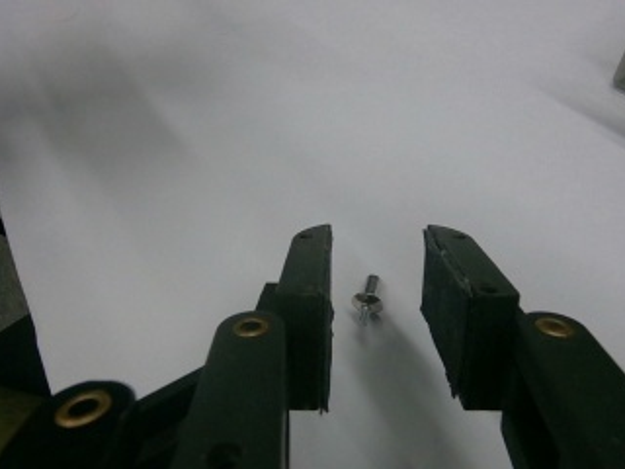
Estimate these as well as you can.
distance camera to the white counter at column 223, row 126 (cm) = 19
farther from viewpoint the spot at column 163, row 126 vs the spot at column 190, row 389 = spot at column 163, row 126
camera-nearest of the small screw at column 366, row 299 and the spot at column 174, row 397 = spot at column 174, row 397
depth to the spot at column 493, row 393 (cm) = 7
direct distance the spot at column 163, row 126–the small screw at column 366, row 299 (cm) = 13
line length the white counter at column 223, row 126 to the spot at column 493, row 393 (cm) = 16
the spot at column 541, row 284 vs the spot at column 288, row 178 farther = spot at column 288, row 178
camera-to-spot at column 473, row 104 distance (cm) = 17
